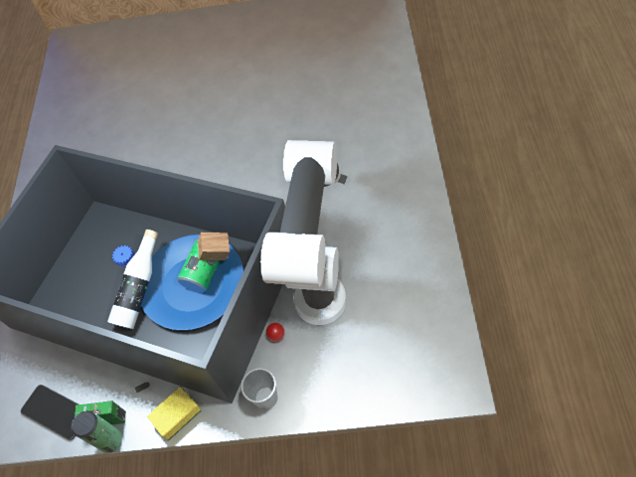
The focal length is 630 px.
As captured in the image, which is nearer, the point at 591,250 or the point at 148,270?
the point at 148,270

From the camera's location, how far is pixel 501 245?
7.236 feet

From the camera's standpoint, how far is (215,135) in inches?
69.50

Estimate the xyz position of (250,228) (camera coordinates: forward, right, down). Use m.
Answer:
(1.495, -0.160, -0.025)

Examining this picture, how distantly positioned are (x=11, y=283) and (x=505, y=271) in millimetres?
1526

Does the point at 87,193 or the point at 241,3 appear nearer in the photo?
the point at 87,193

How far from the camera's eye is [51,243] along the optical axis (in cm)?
156.5

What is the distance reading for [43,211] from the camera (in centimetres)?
151.0

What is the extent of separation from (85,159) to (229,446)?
0.991 metres

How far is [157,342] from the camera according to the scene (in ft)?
4.745

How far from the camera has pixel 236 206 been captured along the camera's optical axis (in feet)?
4.684

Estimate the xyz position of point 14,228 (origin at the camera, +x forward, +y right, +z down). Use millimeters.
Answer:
(1434, -696, -24)

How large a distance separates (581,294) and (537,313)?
0.167 m

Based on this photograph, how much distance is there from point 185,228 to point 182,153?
25.4 cm

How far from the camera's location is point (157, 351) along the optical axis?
3.925 feet

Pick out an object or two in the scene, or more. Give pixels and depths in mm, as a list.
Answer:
- can (95, 431): 1228 mm
- block (213, 246): 1424 mm
- bottle (134, 284): 1440 mm
- ball (275, 332): 1385 mm

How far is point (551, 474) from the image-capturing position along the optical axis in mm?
1801
